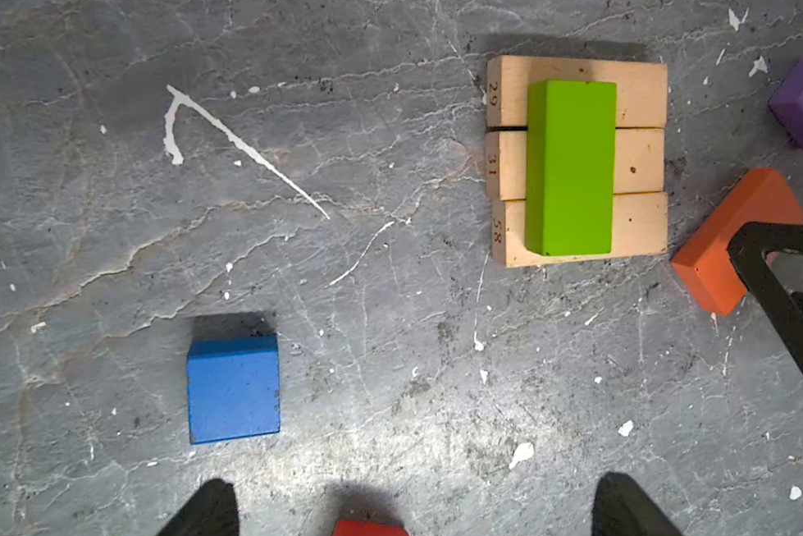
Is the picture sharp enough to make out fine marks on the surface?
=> Yes, it's mostly sharp
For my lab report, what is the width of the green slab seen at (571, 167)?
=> 3 cm.
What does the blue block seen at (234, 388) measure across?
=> 3 cm.
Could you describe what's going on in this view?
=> Several colored blocks and some plain wooden ones are spread over a gray, cracked-looking surface with white marks. One block lies across a row of three wooden pieces, while others sit apart or are partly cut off by the frame. Dark gripper parts show along the bottom edge.
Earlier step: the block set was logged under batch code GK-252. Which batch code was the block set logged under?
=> GK-252
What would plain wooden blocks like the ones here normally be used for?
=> Stacking and building
